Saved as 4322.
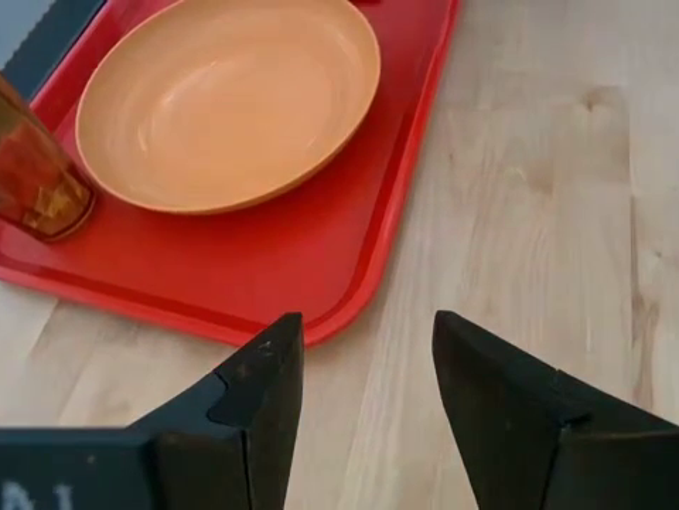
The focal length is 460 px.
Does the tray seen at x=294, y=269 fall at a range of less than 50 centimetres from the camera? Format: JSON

{"answer": true}

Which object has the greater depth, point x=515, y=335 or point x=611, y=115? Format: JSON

{"answer": "point x=611, y=115"}

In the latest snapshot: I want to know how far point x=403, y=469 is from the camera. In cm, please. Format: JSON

{"answer_cm": 24.5}

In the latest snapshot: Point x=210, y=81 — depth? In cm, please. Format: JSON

{"answer_cm": 41.5}

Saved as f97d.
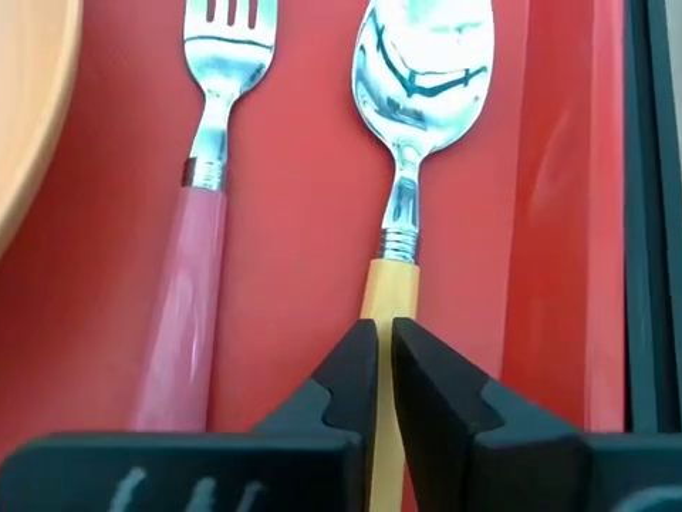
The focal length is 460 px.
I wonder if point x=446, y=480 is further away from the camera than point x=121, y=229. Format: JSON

{"answer": false}

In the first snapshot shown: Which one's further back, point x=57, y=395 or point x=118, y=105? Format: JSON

{"answer": "point x=118, y=105"}

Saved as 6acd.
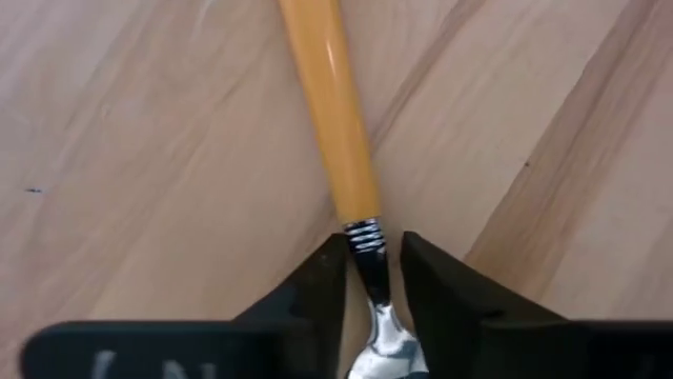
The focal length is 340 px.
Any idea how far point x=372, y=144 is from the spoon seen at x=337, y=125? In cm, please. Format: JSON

{"answer_cm": 1.4}

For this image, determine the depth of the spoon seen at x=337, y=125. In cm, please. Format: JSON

{"answer_cm": 9.6}

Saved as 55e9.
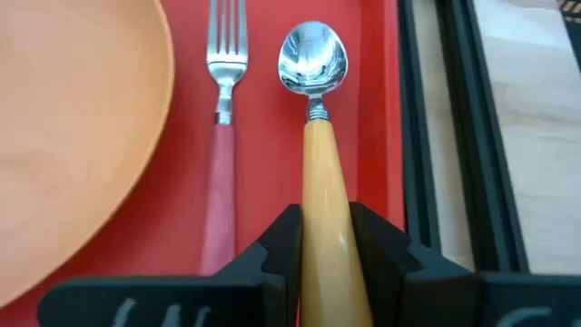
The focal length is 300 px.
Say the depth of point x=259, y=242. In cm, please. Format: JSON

{"answer_cm": 7.2}

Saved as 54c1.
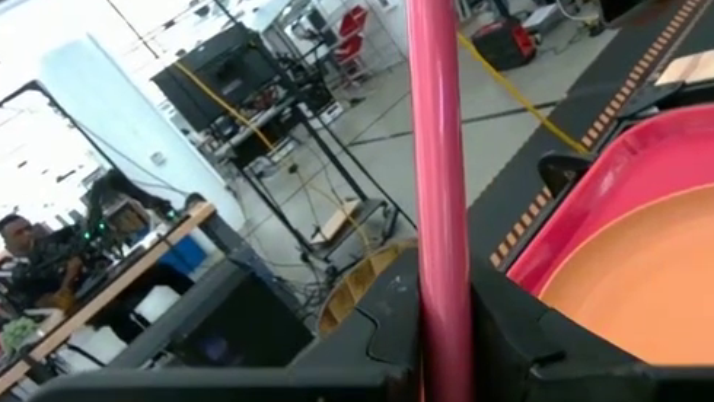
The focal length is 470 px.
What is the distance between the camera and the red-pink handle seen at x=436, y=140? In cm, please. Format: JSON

{"answer_cm": 9.1}

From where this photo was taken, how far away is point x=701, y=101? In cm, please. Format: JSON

{"answer_cm": 50.5}

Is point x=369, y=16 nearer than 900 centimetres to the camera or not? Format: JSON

{"answer": true}

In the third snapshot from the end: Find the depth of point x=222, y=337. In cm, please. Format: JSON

{"answer_cm": 3.5}

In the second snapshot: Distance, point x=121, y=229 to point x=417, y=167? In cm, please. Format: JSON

{"answer_cm": 7.4}

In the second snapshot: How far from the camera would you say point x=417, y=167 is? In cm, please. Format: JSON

{"answer_cm": 11.7}

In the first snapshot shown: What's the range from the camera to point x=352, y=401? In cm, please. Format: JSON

{"answer_cm": 26.6}

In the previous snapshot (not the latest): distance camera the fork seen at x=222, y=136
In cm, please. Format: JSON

{"answer_cm": 17.4}

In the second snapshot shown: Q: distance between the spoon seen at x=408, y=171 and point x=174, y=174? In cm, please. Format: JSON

{"answer_cm": 5.9}

